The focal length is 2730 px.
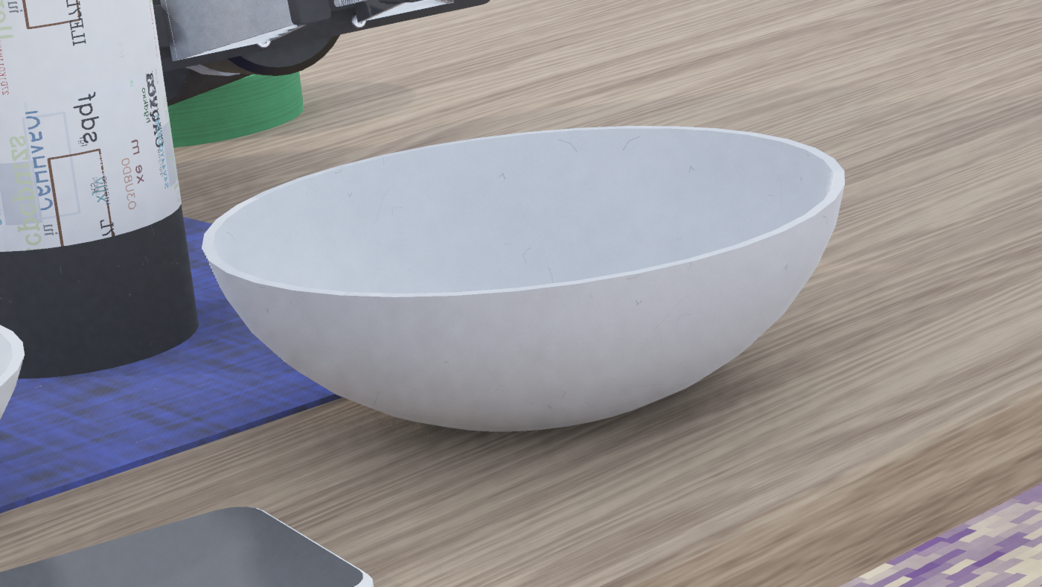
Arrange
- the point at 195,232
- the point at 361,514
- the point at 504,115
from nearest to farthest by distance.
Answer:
the point at 361,514
the point at 195,232
the point at 504,115

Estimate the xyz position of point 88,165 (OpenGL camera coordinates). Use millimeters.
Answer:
(-128, 38, -808)

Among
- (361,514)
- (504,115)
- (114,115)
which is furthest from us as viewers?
(504,115)

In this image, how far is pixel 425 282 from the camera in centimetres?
81.4

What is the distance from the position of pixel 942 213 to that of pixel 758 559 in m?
0.276

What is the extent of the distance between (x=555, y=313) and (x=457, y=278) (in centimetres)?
15.1

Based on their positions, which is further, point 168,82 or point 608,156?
point 168,82

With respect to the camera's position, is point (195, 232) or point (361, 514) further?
point (195, 232)

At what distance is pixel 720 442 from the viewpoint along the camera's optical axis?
70.7 cm

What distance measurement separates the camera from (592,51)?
48.58 inches

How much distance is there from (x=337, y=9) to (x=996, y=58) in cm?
34.0

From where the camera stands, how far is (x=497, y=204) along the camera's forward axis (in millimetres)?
829

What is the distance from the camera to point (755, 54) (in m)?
1.190

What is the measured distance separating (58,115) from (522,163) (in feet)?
0.461

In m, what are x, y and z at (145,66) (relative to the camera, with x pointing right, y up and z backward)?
(-0.113, 0.068, -0.821)

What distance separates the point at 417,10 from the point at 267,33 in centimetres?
7.1

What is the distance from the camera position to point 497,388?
2.256 feet

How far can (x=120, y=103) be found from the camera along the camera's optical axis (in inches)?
31.97

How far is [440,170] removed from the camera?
828mm

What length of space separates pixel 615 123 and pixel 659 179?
269 millimetres

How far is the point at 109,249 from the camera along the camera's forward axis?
81.7 cm

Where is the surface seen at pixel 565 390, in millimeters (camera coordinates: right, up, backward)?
(11, -25, -691)

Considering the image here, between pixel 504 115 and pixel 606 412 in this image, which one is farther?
pixel 504 115
